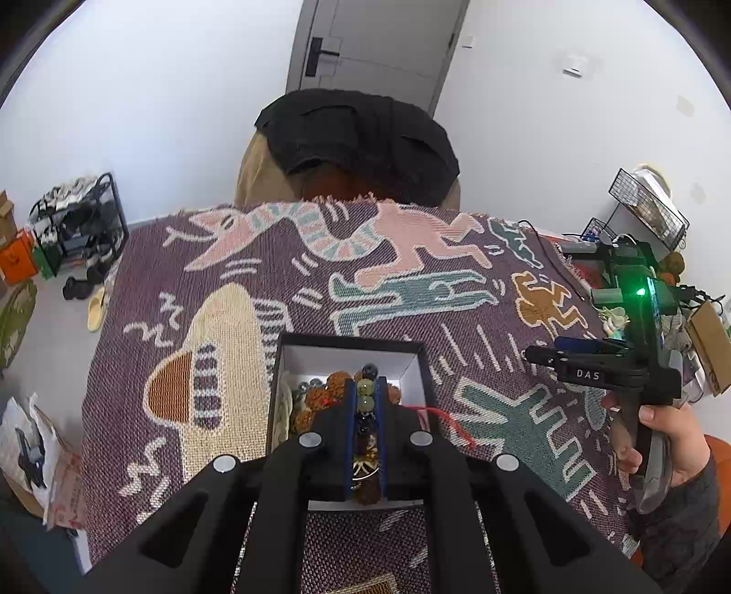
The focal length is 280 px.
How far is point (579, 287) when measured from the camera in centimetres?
45.6

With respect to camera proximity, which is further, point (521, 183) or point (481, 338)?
point (521, 183)

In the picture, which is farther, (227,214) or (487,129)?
(487,129)

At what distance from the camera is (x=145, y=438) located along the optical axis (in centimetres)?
15.6

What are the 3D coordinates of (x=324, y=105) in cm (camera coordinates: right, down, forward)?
(-8.6, -43.0, 46.3)

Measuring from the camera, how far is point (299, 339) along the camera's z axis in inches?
7.55

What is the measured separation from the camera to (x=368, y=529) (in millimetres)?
160

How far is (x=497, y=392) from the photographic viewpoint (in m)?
0.262

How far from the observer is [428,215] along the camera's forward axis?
43.7 centimetres

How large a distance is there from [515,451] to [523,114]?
4.309ft

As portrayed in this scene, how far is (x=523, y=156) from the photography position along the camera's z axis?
37.02 inches

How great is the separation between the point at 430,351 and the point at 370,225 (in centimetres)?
21.2

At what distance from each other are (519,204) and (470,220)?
806 millimetres

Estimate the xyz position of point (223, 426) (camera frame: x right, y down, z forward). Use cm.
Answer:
(-11.2, 8.9, 18.7)

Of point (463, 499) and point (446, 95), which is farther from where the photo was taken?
point (446, 95)

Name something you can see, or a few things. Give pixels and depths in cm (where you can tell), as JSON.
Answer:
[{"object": "red cord", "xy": [450, 423]}, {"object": "patterned blanket", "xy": [320, 283], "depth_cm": 30.9}, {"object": "open black box", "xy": [414, 366], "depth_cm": 20.5}, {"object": "wire rack", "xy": [649, 206]}, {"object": "black cloth", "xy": [361, 137], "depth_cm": 52.3}, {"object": "shoe rack", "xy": [78, 224]}]

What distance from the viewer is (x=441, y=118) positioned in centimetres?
135.9

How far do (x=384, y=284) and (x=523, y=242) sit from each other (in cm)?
36.0
